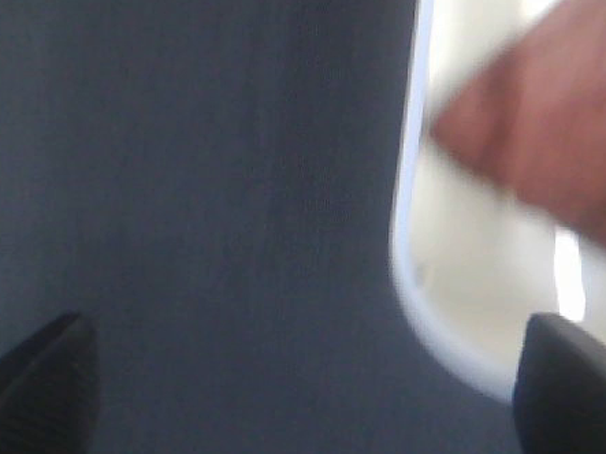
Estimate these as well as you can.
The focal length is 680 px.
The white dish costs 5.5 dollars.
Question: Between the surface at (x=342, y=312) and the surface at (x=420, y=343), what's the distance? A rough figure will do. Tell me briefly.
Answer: About 49 mm, straight-line.

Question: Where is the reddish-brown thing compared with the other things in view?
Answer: The reddish-brown thing is in or over the white dish.

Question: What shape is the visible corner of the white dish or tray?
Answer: Smoothly rounded

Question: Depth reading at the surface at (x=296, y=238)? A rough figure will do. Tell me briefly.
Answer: Looks like 424 mm.

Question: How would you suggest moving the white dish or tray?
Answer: Hold the rim and keep it level

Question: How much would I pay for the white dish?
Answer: 5.5 dollars

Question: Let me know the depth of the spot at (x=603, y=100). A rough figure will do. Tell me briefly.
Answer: That's 402 mm.

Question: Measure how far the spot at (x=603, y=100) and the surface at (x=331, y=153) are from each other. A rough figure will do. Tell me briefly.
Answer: Straight line: 164 mm.

